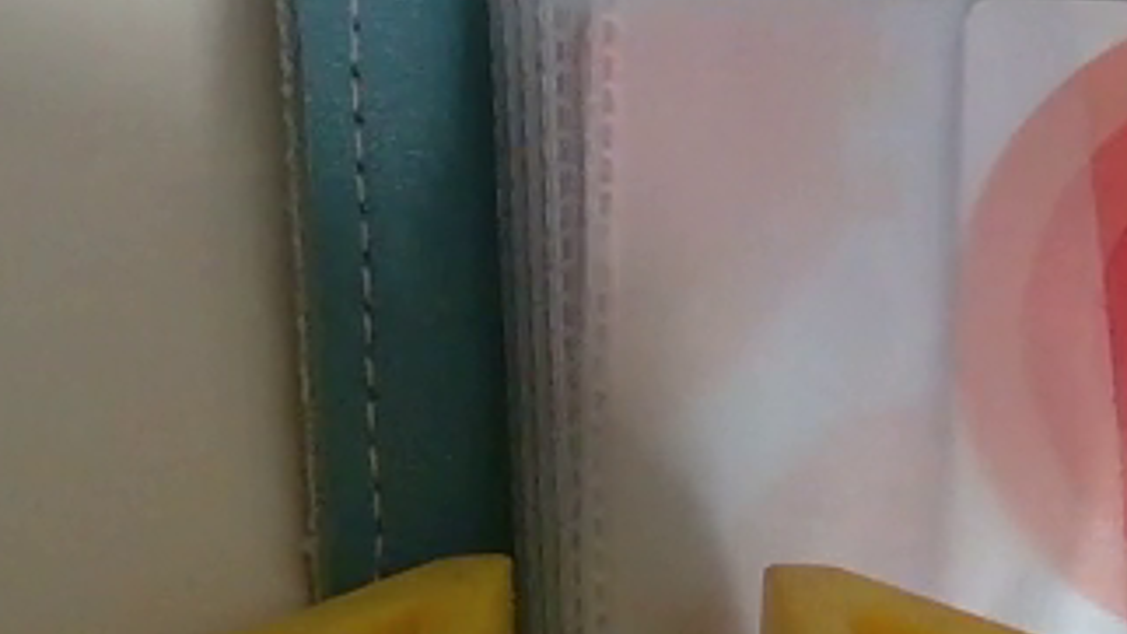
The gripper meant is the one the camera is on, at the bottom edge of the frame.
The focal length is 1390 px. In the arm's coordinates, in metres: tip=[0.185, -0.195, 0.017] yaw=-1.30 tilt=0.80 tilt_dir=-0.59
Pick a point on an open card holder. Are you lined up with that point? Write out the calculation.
Open card holder: at (393, 225)
Going straight down, the gripper lands at: (633, 632)
Error right in the picture: about -0.015 m
Error up in the picture: about 0.028 m
Picture right, in the arm's axes = (cos(yaw), sin(yaw)) = (cos(-1.30), sin(-1.30)) = (0.267, -0.964)
Picture up, in the arm's axes = (-sin(yaw), cos(yaw)) = (0.964, 0.267)
Move = error right * picture right + error up * picture up = -0.015 * (0.267, -0.964) + 0.028 * (0.964, 0.267) = (0.023, 0.022) m
New position = tip + move = (0.185, -0.195) + (0.023, 0.022) = (0.208, -0.173) m
Distance to move = sqrt(0.023^2 + 0.022^2) = 0.032 m
Lined up (within 0.02 m)? 0.032 >= 0.02, so no
